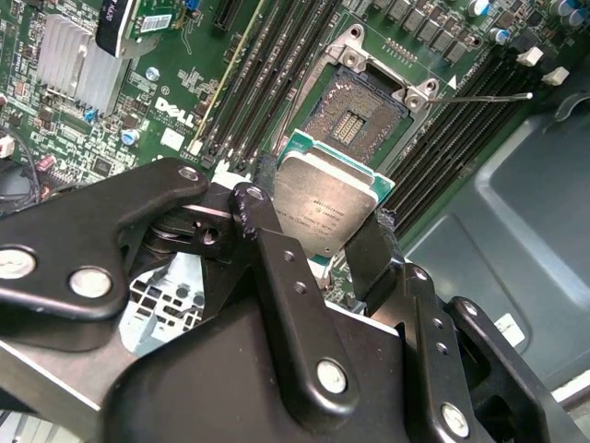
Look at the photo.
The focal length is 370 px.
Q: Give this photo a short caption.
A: Robot gripper holding a processor near its socket
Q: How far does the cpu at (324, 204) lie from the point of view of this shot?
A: About 15.0 cm.
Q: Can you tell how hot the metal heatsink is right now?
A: No, I can't tell its temperature from a photo.
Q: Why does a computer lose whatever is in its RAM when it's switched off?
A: Ordinary RAM is volatile, so it needs power to keep its data.
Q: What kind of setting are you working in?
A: I'm working over the inside of an open computer, with a green motherboard below me.
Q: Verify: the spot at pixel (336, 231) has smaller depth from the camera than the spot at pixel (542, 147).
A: Yes
